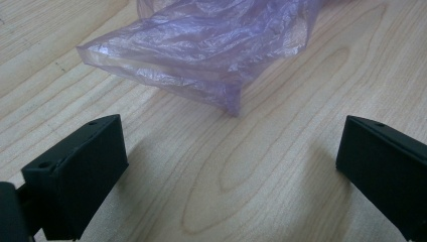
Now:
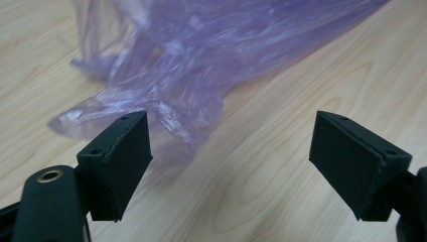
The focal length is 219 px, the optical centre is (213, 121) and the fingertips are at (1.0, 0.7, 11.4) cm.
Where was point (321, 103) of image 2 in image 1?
[326, 54]
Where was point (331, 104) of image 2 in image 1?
[339, 55]
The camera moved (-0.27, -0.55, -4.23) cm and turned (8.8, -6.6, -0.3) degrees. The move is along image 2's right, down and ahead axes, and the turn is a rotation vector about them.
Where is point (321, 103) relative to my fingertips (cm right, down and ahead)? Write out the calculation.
Same point in image 1: (326, 54)
Lens distortion: small
With the camera's turn undone = (326, 54) rotated by (-8.8, 6.6, 0.3) degrees = (356, 87)
Shift in x = 356 - 321 = 35 px
Pixels from centre = 356 - 213 = 143 px
Depth = (focal length * move right - pixels from centre * move ahead) / shift = (219 * (-0.27) - 143 * (-4.23)) / 35 = (-59.13 - (-604.89)) / 35 = 545.76 / 35 = 15.6 cm
Right of the camera = (x - centre x) * depth / focal length = (321 - 213) * 15.6 / 219 = 7.7 cm
Down from the camera = (y - centre y) * depth / focal length = (103 - 121) * 15.6 / 219 = -1.3 cm
Offset = (right, down, depth) - fingertips = (7.7, -1.3, 15.6) - (1.0, 0.7, 11.4) = (6.7, -2.0, 4.2) cm
If I closed now, would that point be between the fingertips? no
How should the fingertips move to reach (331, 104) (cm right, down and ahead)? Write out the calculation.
Same point in image 1: (339, 55)
Lens distortion: small
With the camera's turn undone = (339, 55) rotated by (-8.8, 6.6, 0.3) degrees = (370, 88)
Shift in x = 370 - 331 = 39 px
Pixels from centre = 370 - 213 = 157 px
Depth = (focal length * move right - pixels from centre * move ahead) / shift = (219 * (-0.27) - 157 * (-4.23)) / 39 = (-59.13 - (-664.11)) / 39 = 604.98 / 39 = 15.5 cm
Right of the camera = (x - centre x) * depth / focal length = (331 - 213) * 15.5 / 219 = 8.4 cm
Down from the camera = (y - centre y) * depth / focal length = (104 - 121) * 15.5 / 219 = -1.2 cm
Offset = (right, down, depth) - fingertips = (8.4, -1.2, 15.5) - (1.0, 0.7, 11.4) = (7.4, -1.9, 4.1) cm
If I closed now, would that point be between the fingertips? no
